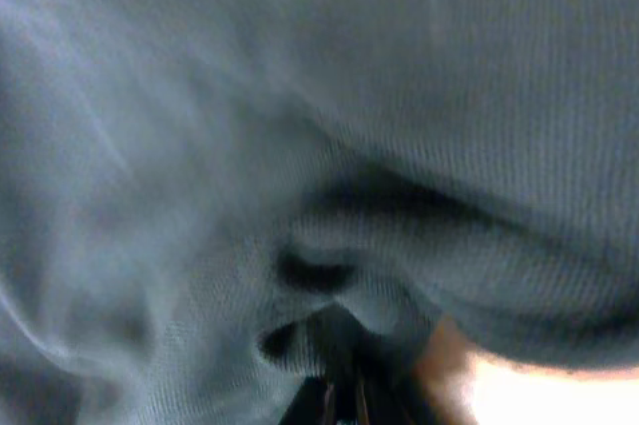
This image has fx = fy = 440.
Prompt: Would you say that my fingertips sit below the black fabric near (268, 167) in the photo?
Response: Yes.

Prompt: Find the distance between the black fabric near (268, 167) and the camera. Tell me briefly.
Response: Maybe 112 mm.

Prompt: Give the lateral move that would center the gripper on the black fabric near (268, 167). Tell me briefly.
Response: That's 22 mm to the left.

